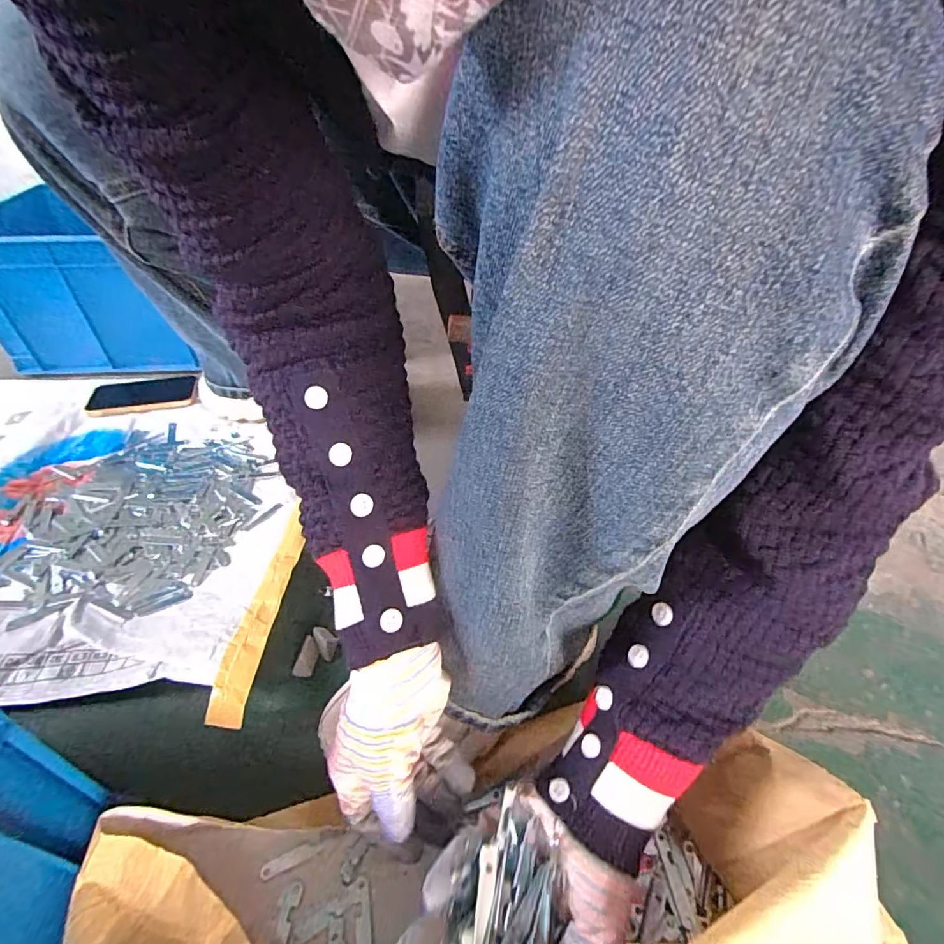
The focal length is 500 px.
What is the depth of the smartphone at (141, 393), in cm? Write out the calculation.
Edge pixels: (87, 402), (197, 389)
Real size across the view ≈ 16.6 cm
Size in the image = √((197 - 87)² + (402 - 389)²) = 111 px
Distance from the camera = focal length · real size / size in the image = 500 · 16.6 / 111 = 74.8 cm
